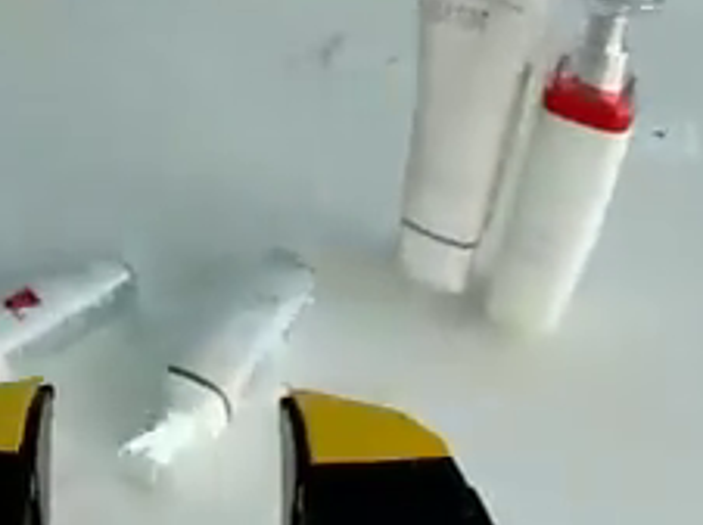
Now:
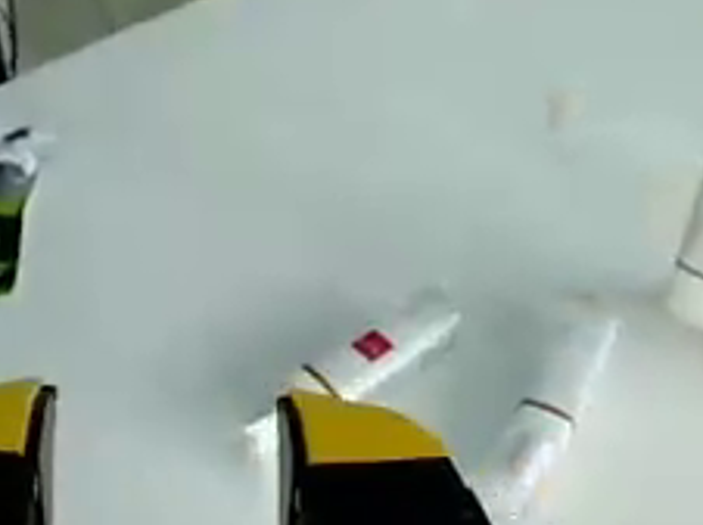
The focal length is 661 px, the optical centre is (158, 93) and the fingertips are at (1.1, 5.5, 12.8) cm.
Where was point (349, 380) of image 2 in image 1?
out of view
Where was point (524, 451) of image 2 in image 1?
[161, 425]
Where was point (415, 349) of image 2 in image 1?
[69, 309]
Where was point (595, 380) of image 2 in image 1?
[268, 348]
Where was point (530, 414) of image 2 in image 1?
[175, 384]
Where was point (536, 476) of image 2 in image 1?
[172, 453]
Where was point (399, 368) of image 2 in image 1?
[51, 328]
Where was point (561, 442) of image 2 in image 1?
[209, 415]
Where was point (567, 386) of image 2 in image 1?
[227, 354]
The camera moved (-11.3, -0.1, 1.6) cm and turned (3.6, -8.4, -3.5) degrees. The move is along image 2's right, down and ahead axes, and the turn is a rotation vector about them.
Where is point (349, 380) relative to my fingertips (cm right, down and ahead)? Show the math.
Same point in image 1: out of view, so can't triangulate
Depth ≈ 23.9 cm
Right of the camera ≈ 7.6 cm
Down from the camera ≈ 11.5 cm
Offset = (right, down, depth) - fingertips = (7.6, 11.5, 23.9) - (1.1, 5.5, 12.8) = (6.5, 6.0, 11.1) cm
Would the fingertips close on that exact spot? no
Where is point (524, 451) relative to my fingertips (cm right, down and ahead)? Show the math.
Same point in image 1: (161, 425)
Lens distortion: too large to triangulate
Depth ≈ 19.3 cm
Right of the camera ≈ 13.7 cm
Down from the camera ≈ 13.5 cm
Offset = (right, down, depth) - fingertips = (13.7, 13.5, 19.3) - (1.1, 5.5, 12.8) = (12.6, 8.0, 6.5) cm
Would the fingertips close on that exact spot? no
